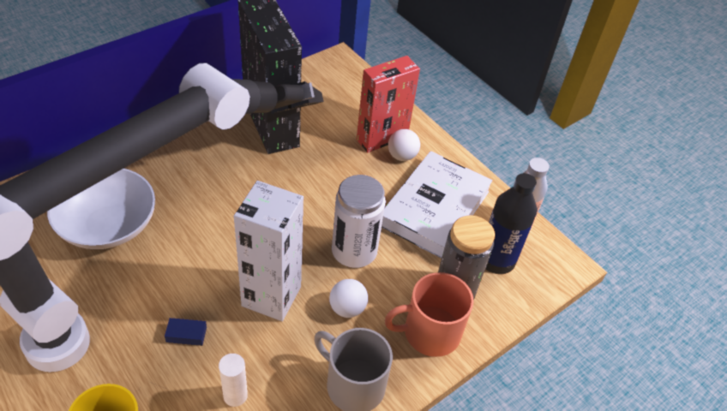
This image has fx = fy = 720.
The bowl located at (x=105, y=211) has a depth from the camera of 1.169 m.
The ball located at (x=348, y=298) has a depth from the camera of 1.041 m.
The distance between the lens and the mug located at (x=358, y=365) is 1.027 m.
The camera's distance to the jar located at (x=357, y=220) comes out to 1.046 m.
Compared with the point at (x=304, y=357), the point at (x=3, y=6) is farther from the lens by 1.495 m.
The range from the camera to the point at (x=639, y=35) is 2.723 m.
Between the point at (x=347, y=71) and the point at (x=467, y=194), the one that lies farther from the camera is the point at (x=347, y=71).
